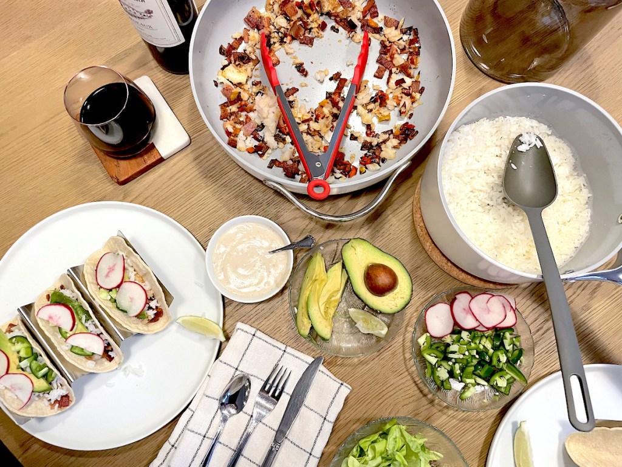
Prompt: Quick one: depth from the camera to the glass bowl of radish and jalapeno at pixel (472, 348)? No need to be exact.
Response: Approximately 67 cm.

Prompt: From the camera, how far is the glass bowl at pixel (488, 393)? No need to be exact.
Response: The depth is 68 cm.

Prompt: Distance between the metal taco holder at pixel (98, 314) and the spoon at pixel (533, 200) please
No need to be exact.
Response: I get 49 cm.

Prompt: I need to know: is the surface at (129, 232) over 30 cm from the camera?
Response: Yes

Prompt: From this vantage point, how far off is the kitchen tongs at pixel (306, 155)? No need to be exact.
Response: Its depth is about 66 cm.

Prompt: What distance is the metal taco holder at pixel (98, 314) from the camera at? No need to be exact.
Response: Roughly 70 cm.

